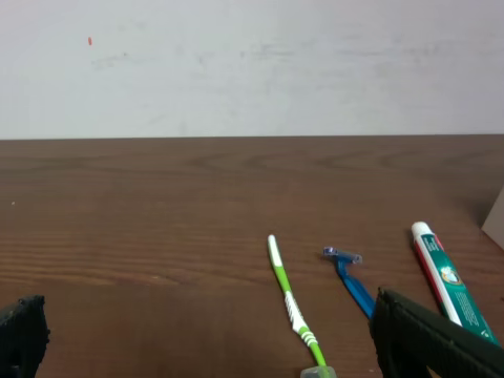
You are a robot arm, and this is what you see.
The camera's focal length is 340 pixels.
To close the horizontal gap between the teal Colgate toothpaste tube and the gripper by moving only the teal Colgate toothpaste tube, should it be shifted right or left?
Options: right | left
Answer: left
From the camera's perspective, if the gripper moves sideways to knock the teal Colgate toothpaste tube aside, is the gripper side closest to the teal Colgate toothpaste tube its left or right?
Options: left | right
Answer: right
